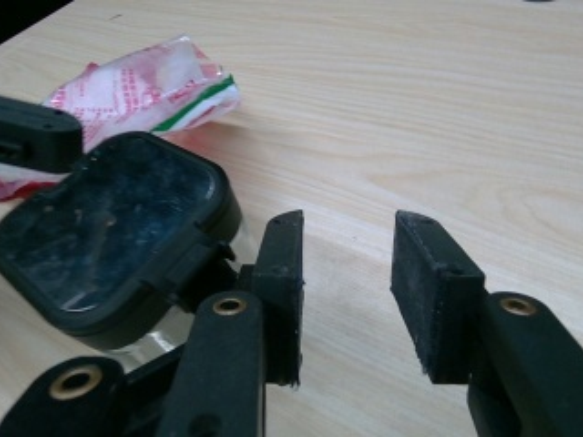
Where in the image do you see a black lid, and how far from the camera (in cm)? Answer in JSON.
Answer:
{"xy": [112, 237], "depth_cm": 14.2}

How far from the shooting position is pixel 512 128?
250 millimetres

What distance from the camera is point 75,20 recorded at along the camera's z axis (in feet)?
1.630

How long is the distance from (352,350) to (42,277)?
128 millimetres

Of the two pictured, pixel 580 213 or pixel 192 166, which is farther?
pixel 580 213

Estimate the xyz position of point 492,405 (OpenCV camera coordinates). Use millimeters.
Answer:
(35, 33, 67)

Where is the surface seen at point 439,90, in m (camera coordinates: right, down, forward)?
(0.110, -0.095, 0.287)

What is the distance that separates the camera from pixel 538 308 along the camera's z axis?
0.066 metres

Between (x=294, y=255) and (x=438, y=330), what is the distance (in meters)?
0.032

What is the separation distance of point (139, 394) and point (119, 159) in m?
0.120

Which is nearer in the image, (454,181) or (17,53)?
(454,181)

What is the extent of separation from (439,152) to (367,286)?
0.107m

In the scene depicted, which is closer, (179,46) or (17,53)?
(179,46)

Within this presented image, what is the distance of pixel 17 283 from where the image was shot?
0.452 ft

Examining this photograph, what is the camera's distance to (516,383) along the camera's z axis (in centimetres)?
5.5

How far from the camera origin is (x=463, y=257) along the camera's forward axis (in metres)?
0.078

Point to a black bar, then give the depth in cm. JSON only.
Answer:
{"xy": [2, 128], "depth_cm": 16.1}

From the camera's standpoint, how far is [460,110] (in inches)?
10.62

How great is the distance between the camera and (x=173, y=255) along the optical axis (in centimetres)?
12.9
